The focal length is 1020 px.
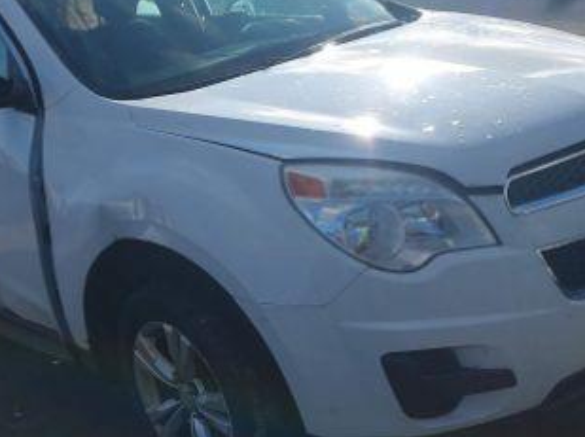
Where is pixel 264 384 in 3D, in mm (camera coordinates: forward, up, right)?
(2966, -483, -84)

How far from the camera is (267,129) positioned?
9.79 feet

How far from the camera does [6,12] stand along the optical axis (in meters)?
3.72

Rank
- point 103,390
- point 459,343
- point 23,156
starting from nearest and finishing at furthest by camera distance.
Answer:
1. point 459,343
2. point 23,156
3. point 103,390

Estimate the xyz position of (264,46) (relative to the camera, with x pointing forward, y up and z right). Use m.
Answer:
(3.84, 0.64, -0.11)

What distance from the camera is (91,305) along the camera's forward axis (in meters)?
3.46

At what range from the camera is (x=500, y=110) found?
3.06 metres

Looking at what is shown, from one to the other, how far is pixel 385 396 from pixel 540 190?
0.72 meters

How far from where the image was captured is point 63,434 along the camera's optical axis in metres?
4.02

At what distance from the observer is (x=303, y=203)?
2814mm

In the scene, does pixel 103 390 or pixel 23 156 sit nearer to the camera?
pixel 23 156

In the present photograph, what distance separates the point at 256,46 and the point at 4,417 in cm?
188

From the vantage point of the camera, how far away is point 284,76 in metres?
3.47

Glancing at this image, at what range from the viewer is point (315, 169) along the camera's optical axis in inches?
112

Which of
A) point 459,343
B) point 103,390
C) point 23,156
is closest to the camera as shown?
point 459,343

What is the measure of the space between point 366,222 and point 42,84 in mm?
1381

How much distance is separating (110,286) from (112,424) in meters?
0.89

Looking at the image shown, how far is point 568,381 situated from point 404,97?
96cm

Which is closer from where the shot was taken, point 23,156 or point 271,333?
point 271,333

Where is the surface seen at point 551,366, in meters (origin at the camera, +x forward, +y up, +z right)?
(2.85, -0.40, 0.70)

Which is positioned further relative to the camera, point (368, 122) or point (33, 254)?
point (33, 254)

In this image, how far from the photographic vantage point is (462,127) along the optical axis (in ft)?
9.69

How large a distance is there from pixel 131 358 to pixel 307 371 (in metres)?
0.83
